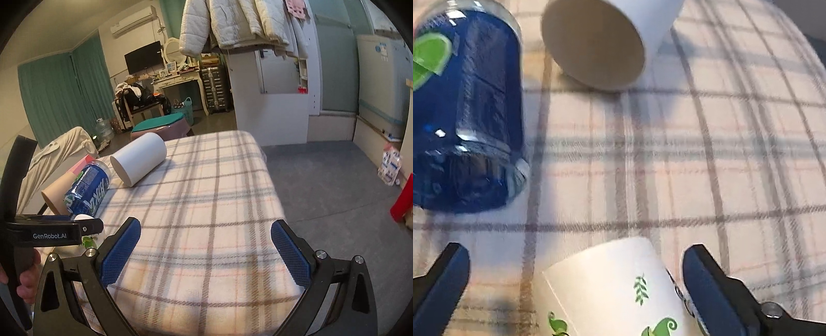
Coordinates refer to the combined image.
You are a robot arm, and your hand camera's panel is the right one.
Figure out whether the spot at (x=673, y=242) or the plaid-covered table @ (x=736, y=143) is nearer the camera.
spot at (x=673, y=242)
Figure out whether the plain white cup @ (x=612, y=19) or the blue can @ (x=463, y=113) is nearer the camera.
blue can
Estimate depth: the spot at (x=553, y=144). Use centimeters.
18
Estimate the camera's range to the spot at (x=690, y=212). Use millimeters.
167
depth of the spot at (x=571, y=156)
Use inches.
7
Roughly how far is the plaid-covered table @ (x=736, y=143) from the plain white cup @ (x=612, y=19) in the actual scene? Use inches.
4
